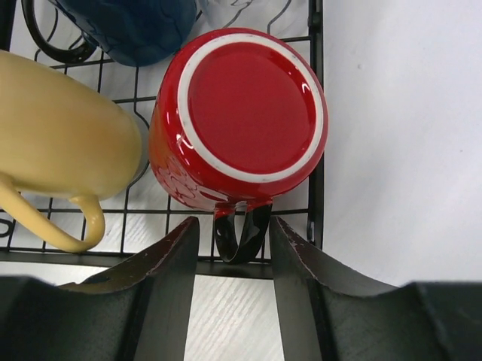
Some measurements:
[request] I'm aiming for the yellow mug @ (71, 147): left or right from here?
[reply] Going by the photo, left.
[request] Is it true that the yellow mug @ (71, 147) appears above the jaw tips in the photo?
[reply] Yes.
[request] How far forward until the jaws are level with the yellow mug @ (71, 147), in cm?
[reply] Around 4.1 cm forward.
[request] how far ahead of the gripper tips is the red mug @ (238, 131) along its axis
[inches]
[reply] About 0.7 in.
